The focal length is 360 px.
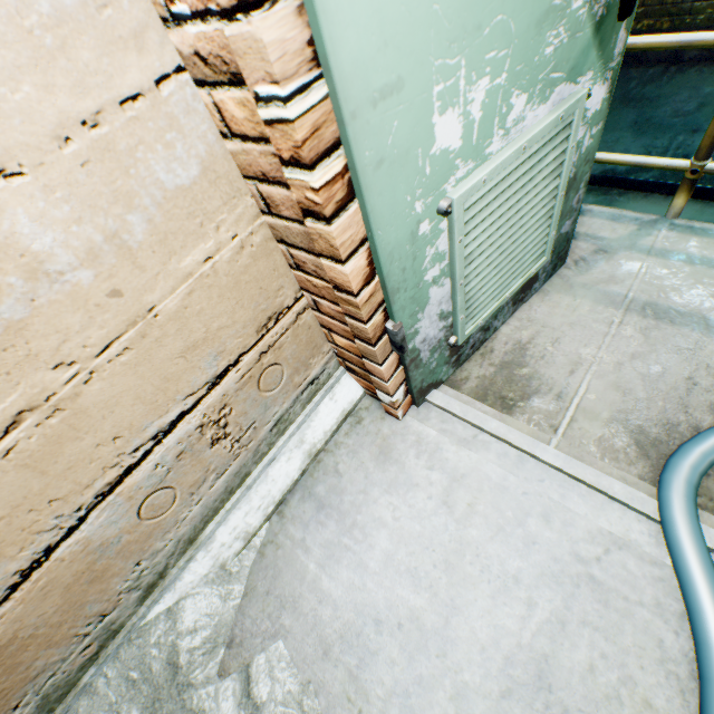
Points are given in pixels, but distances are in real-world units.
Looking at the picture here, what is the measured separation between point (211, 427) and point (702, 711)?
4.81ft

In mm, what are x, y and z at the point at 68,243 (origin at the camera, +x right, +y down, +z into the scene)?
(-546, -214, 676)

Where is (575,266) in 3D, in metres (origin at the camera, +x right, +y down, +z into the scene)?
(1.09, -0.45, 1.78)

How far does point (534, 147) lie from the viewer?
1.04 meters

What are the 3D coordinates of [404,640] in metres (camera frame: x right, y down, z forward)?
(0.15, 0.89, 1.12)

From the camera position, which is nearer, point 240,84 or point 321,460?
point 240,84

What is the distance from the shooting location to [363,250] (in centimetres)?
87

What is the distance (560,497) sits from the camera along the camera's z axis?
48.5 inches

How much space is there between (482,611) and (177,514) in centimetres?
102

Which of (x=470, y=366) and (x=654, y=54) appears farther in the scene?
(x=654, y=54)

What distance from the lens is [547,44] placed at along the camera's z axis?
2.86ft

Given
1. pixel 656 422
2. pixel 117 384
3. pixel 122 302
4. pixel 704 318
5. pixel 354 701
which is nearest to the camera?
pixel 122 302

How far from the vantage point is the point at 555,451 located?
4.21 ft

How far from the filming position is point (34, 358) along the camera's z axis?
27.8 inches

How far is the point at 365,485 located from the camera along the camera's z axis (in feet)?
4.66

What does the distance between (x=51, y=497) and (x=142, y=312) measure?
482 millimetres

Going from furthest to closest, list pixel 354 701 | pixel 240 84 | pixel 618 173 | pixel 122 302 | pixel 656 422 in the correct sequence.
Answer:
pixel 618 173
pixel 656 422
pixel 354 701
pixel 122 302
pixel 240 84

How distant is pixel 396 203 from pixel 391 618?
1249mm

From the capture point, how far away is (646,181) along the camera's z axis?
3.22 meters

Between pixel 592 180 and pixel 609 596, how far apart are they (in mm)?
3767

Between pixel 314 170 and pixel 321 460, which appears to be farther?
pixel 321 460

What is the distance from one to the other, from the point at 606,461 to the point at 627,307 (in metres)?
0.74

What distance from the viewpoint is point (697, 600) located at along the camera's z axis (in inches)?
37.5
